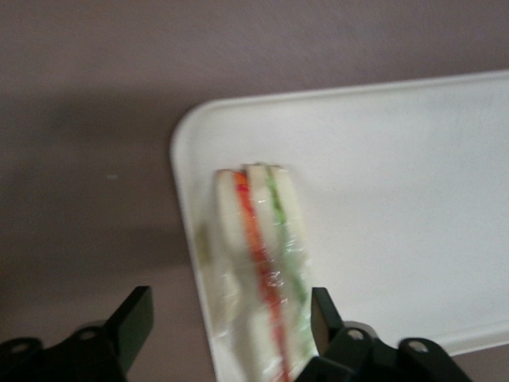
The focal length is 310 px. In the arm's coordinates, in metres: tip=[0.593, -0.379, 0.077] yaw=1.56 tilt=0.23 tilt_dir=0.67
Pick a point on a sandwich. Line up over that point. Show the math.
Sandwich: at (263, 271)
Spot straight below the gripper: (230, 267)
Error right in the image: about 0.019 m
Error up in the image: about -0.002 m
Image right, in the arm's axes = (cos(yaw), sin(yaw)) = (cos(1.56), sin(1.56)) = (0.011, 1.000)
Image up, in the arm's axes = (-sin(yaw), cos(yaw)) = (-1.000, 0.011)
Move = error right * image right + error up * image up = 0.019 * (0.011, 1.000) + (-0.002) * (-1.000, 0.011) = (0.002, 0.019) m
Goal = tip + move = (0.593, -0.379) + (0.002, 0.019) = (0.595, -0.360) m
Length of the move = sqrt(0.002^2 + 0.019^2) = 0.019 m
Lined up before the move (within 0.02 m)? 0.019 < 0.02, so yes
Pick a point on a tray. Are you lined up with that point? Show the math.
Tray: at (398, 200)
Spot straight below the gripper: (230, 267)
Error right in the image: about 0.138 m
Error up in the image: about 0.016 m
Image right, in the arm's axes = (cos(yaw), sin(yaw)) = (cos(1.56), sin(1.56)) = (0.011, 1.000)
Image up, in the arm's axes = (-sin(yaw), cos(yaw)) = (-1.000, 0.011)
Move = error right * image right + error up * image up = 0.138 * (0.011, 1.000) + 0.016 * (-1.000, 0.011) = (-0.014, 0.138) m
Goal = tip + move = (0.593, -0.379) + (-0.014, 0.138) = (0.579, -0.241) m
Length of the move = sqrt((-0.014)^2 + 0.138^2) = 0.139 m
Lined up (within 0.02 m)? 0.139 >= 0.02, so no
